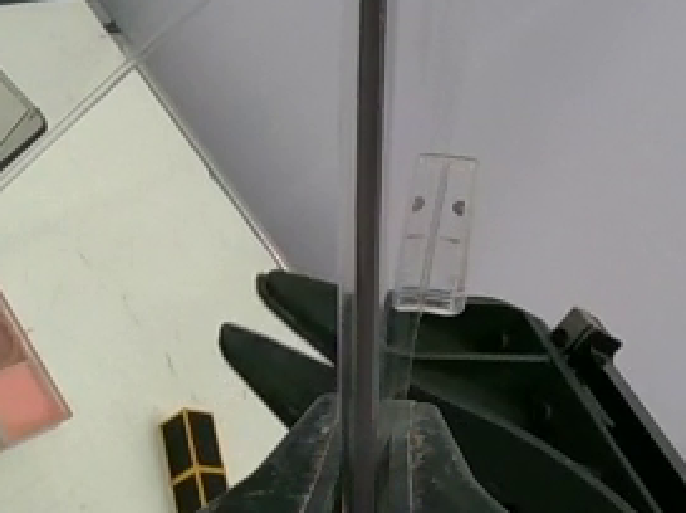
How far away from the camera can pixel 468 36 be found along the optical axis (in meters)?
0.715

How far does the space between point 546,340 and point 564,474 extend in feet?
0.193

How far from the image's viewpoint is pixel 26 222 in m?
0.578

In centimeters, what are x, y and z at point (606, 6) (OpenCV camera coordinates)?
(18.2, -17.1, 67.4)

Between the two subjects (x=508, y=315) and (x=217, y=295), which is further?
(x=217, y=295)

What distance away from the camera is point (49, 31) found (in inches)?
27.12

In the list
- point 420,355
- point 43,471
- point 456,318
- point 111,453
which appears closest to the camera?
point 420,355

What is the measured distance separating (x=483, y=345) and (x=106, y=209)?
1.327 ft

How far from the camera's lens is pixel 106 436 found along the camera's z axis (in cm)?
53.7

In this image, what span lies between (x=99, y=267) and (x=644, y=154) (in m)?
0.379

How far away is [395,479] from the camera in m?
0.107

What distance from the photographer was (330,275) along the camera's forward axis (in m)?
0.804

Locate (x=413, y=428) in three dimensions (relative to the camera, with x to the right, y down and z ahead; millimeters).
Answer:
(9, 22, 124)

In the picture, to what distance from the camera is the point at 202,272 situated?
2.215ft

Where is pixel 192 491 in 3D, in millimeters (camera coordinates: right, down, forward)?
(-82, 129, 540)

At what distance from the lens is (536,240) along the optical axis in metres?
0.739

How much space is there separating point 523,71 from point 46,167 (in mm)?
332

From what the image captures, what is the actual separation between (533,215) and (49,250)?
349mm

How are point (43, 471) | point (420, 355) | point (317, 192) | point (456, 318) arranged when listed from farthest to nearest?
1. point (317, 192)
2. point (43, 471)
3. point (456, 318)
4. point (420, 355)

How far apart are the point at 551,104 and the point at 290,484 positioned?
63.6 centimetres

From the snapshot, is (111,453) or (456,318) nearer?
(456,318)

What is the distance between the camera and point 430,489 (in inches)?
4.02

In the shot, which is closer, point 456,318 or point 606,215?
point 456,318
